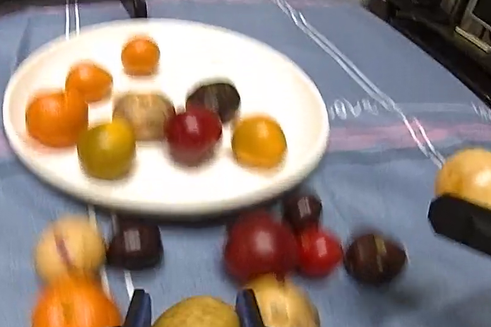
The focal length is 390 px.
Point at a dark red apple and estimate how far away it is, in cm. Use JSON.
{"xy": [192, 132], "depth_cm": 24.8}
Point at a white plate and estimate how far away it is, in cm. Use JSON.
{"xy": [196, 52], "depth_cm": 37.3}
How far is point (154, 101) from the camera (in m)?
0.272
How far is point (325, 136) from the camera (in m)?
0.270
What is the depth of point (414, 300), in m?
0.216
